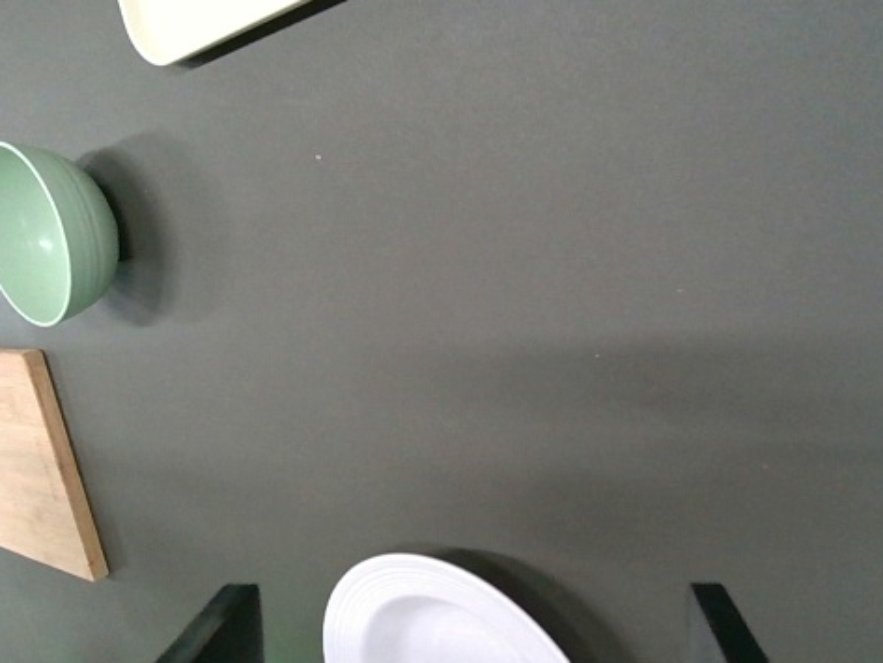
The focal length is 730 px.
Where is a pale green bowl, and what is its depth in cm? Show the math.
Position in the image: (64, 230)
Opposite edges: (1, 143), (84, 308)
Size in the image = √((84 - 1)² + (308 - 143)²) = 185 px
Real size ≈ 12.8 cm
Depth = focal length · real size / size in the image = 730 · 12.8 / 185 = 50.5 cm
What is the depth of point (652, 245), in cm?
32.2
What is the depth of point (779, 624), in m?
0.339
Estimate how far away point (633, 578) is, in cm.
37.7
